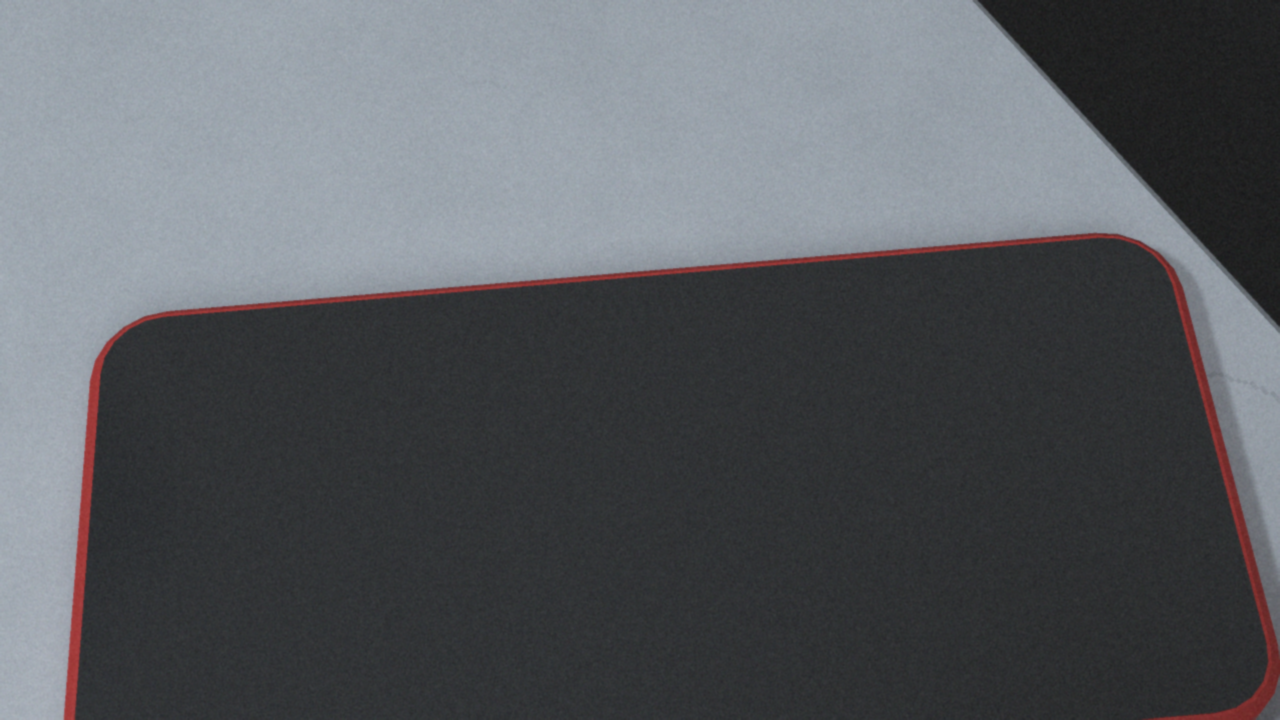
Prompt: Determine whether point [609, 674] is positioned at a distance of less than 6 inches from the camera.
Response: no

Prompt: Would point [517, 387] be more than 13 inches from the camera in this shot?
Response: no

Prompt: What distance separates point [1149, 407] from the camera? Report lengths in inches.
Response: 10.2 inches

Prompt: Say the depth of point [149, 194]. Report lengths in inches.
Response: 11.6 inches

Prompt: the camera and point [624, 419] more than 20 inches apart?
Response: no

